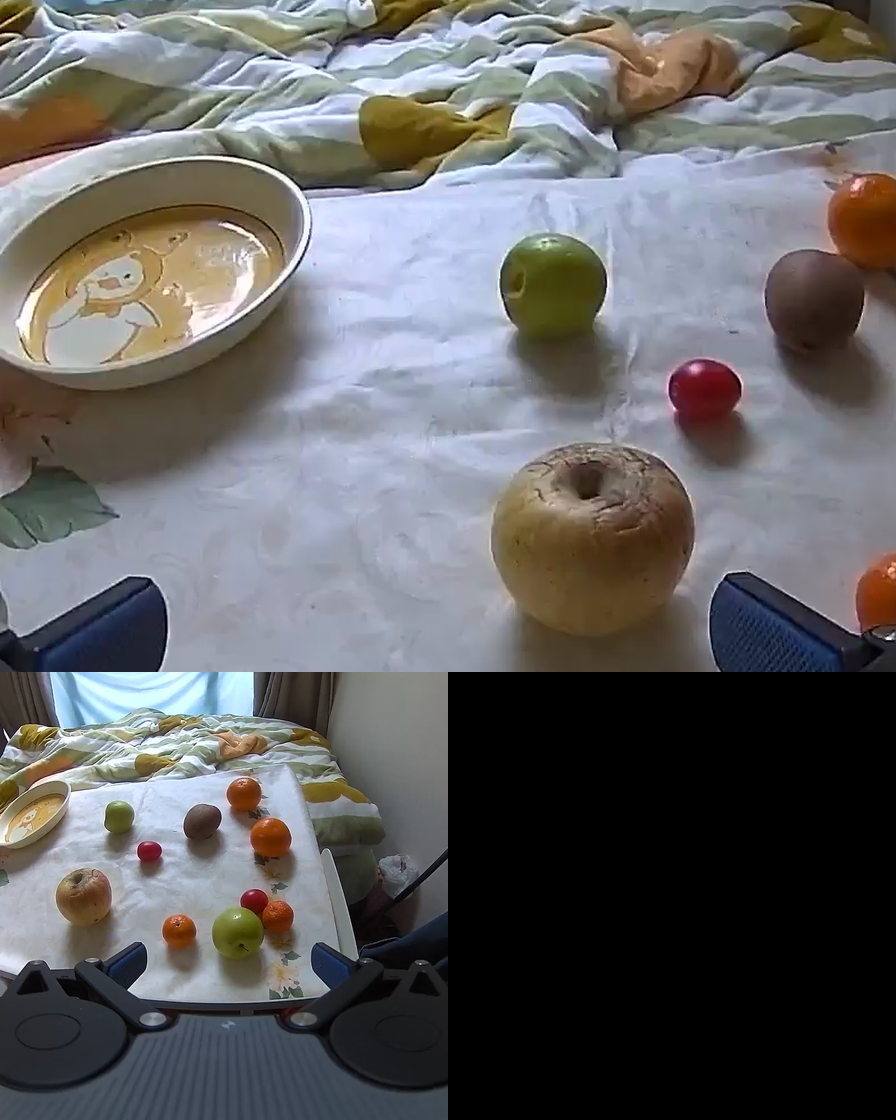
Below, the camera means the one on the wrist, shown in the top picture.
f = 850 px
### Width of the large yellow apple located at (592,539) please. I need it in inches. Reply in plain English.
2.7 inches, roughly.

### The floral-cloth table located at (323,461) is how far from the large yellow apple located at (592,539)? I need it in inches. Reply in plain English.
Roughly 5.7 inches in a straight line.

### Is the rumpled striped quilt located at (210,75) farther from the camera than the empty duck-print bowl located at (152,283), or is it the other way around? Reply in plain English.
It's the rumpled striped quilt.

